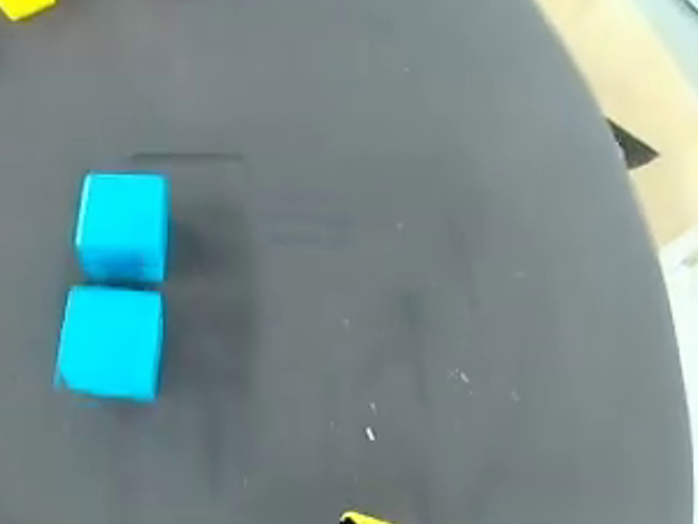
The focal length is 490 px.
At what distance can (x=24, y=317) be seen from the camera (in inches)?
6.10

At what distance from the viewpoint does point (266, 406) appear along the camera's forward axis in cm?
17.1

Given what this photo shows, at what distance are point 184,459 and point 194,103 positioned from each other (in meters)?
0.16

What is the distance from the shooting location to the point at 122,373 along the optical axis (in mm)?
134

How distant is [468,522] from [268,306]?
12.1 centimetres

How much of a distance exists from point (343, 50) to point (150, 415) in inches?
8.82

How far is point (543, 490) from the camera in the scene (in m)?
0.20

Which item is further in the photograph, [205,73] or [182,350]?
[205,73]

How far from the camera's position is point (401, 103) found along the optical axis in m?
0.26

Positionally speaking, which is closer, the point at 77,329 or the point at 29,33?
the point at 77,329

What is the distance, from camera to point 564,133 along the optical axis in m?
0.31

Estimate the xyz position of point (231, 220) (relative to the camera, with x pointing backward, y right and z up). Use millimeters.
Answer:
(-200, -48, 18)

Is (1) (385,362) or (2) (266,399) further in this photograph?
(1) (385,362)

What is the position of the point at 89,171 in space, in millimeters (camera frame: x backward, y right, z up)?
(-190, -108, 43)

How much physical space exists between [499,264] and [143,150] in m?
0.17

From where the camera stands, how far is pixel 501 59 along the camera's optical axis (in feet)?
1.07

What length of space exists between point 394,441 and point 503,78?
25.3 centimetres

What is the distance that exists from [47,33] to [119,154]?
0.11 meters

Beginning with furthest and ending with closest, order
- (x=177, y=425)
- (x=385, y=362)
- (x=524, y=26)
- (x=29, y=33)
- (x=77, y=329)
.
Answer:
(x=524, y=26) > (x=29, y=33) > (x=385, y=362) > (x=177, y=425) > (x=77, y=329)

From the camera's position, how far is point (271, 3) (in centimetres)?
27.7

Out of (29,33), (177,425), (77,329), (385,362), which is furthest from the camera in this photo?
(29,33)

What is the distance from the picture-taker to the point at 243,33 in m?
0.26

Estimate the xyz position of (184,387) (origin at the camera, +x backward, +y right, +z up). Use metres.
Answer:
(-0.165, -0.058, -0.045)
